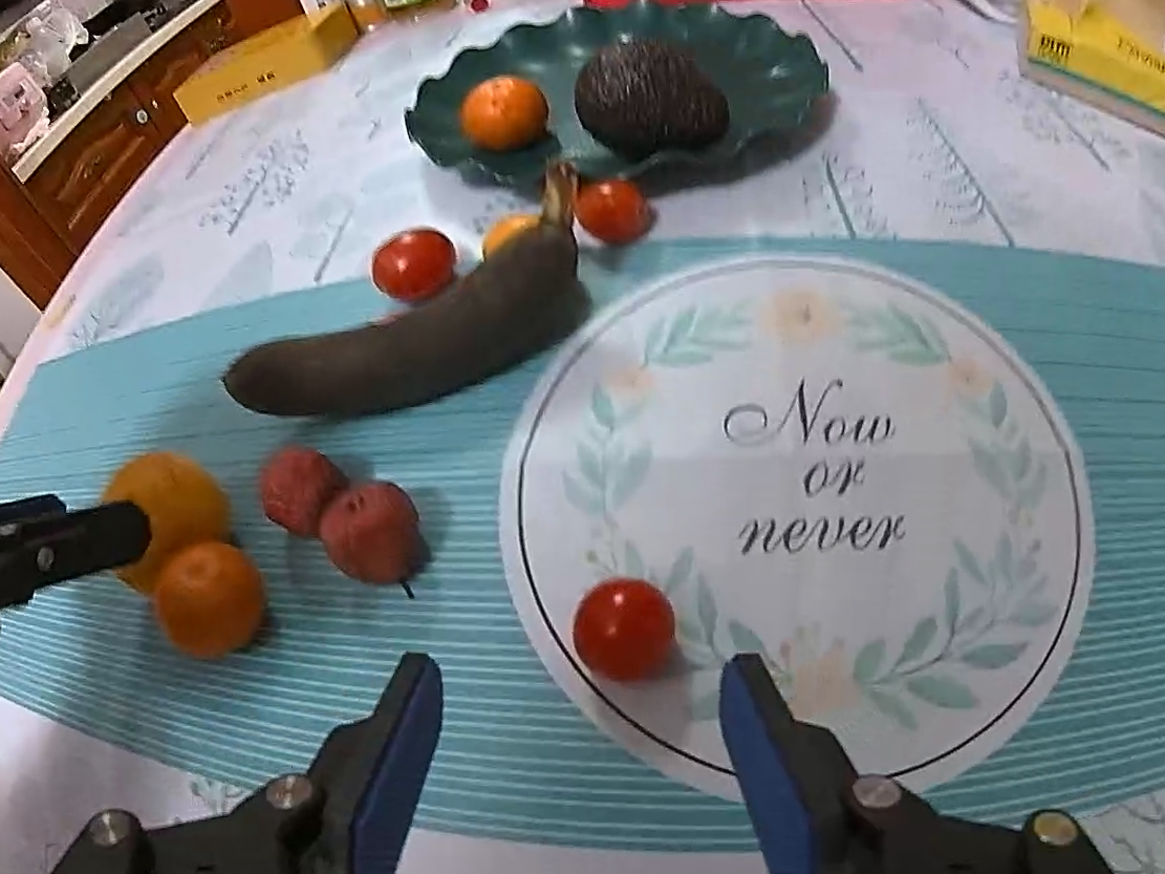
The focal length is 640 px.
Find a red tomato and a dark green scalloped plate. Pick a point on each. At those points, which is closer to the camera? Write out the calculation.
Red tomato: at (627, 622), depth ≈ 15.9 cm
Dark green scalloped plate: at (773, 73), depth ≈ 29.2 cm
Compare the depths: 15.9 < 29.2
Closer: red tomato
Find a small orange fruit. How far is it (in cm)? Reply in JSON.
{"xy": [208, 599], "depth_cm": 17.7}
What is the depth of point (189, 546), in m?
0.190
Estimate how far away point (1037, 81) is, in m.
0.290
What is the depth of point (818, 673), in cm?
16.4
